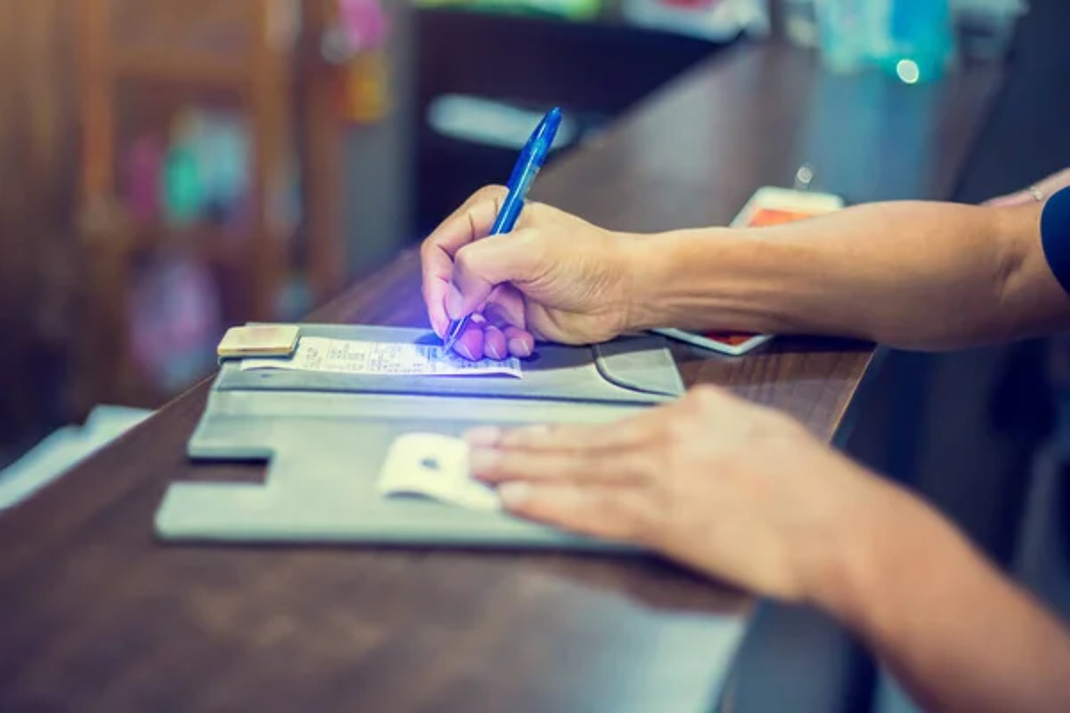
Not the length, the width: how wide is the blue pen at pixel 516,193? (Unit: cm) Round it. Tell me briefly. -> Just about 1cm.
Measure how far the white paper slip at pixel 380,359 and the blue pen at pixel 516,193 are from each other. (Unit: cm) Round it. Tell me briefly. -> Just about 11cm.
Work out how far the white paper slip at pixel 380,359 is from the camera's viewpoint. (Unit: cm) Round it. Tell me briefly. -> Maybe 91cm.
